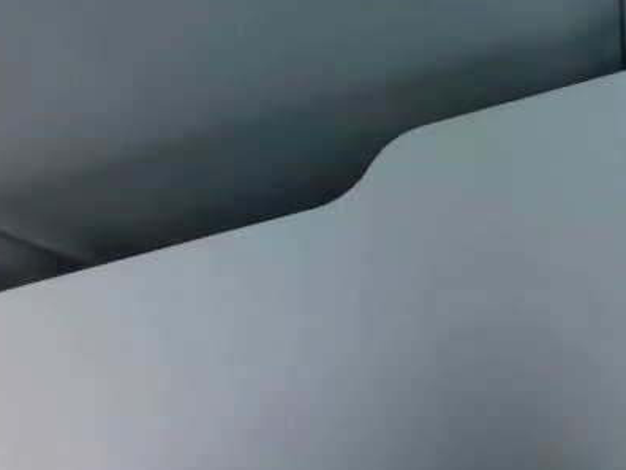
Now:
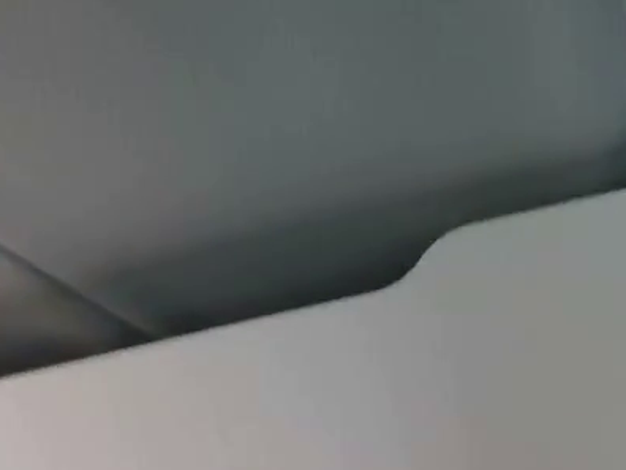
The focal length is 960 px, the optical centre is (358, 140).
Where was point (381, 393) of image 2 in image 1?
[326, 326]
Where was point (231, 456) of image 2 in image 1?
[157, 404]
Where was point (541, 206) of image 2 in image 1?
[503, 100]
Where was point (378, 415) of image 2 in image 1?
[323, 351]
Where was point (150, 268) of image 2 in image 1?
[52, 190]
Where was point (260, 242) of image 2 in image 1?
[178, 156]
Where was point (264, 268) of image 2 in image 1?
[187, 183]
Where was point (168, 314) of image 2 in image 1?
[82, 236]
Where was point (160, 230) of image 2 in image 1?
[55, 149]
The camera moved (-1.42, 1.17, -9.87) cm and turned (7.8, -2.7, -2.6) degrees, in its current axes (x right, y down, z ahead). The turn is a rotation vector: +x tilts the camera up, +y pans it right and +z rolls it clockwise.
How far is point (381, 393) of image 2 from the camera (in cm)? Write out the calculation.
Same point in image 1: (326, 326)
Lens distortion: small
Corrected for the turn = (326, 326) rotated by (-7.8, 2.7, 2.6) degrees = (359, 465)
Disparity in y = 465 - 393 = 72 px
Pixels from centre = 465 - 140 = 325 px
Depth = (focal length * move down - pixels from centre * move ahead) / disparity = (960 * 1.17 - 325 * (-9.87)) / 72 = (1123.2 - (-3207.75)) / 72 = 4330.95 / 72 = 60.2 cm
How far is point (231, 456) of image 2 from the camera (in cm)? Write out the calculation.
Same point in image 1: (157, 404)
Lens distortion: small
Corrected for the turn = (157, 404) rotated by (-7.8, 2.7, 2.6) degrees = (180, 539)
Disparity in y = 539 - 456 = 83 px
Pixels from centre = 539 - 140 = 399 px
Depth = (focal length * move down - pixels from centre * move ahead) / disparity = (960 * 1.17 - 399 * (-9.87)) / 83 = (1123.2 - (-3938.13)) / 83 = 5061.33 / 83 = 61.0 cm
